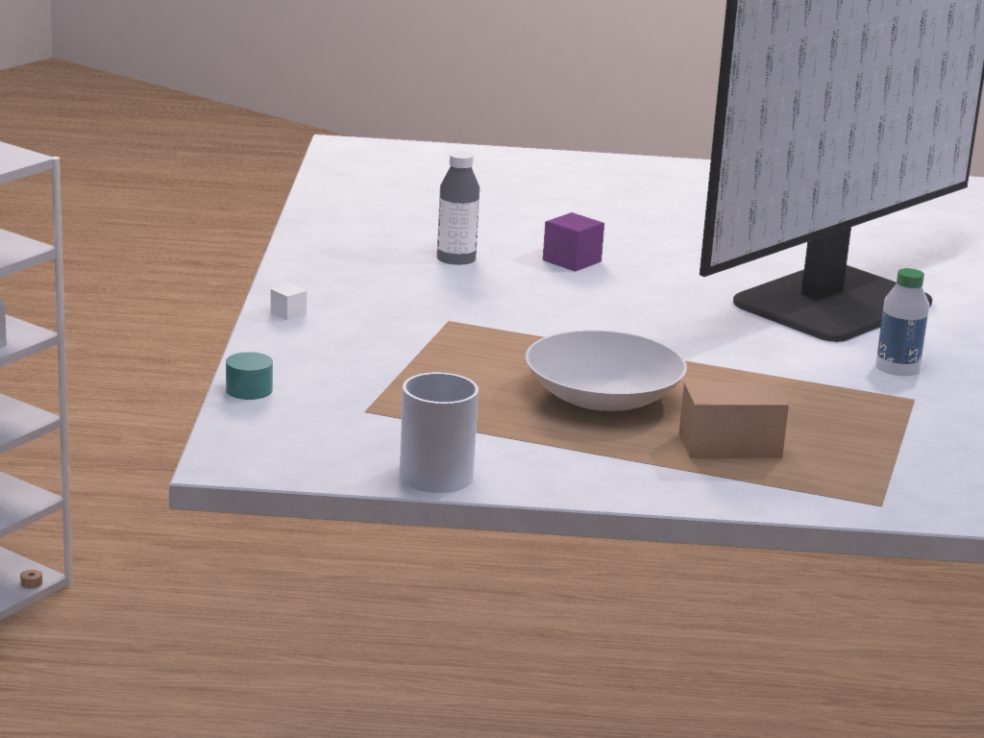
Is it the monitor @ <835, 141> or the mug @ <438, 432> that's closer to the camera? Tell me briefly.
That would be the mug.
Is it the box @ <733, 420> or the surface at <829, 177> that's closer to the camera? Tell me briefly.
That would be the box @ <733, 420>.
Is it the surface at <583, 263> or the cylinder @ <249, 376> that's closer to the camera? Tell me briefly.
That would be the cylinder @ <249, 376>.
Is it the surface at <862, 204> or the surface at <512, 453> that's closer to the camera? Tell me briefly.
That would be the surface at <512, 453>.
